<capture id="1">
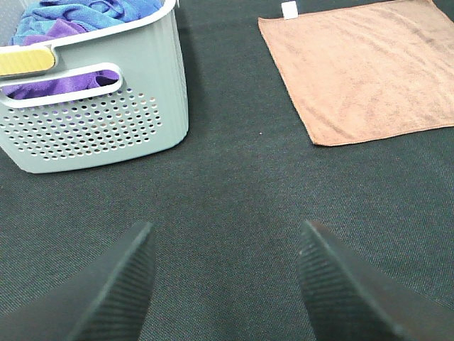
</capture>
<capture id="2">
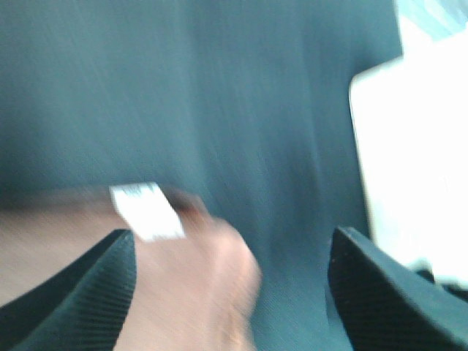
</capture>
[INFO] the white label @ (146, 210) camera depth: 9.7 inches.
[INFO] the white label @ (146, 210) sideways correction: 2.3 inches left.
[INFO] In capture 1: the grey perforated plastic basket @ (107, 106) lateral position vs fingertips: 5.0 inches left.
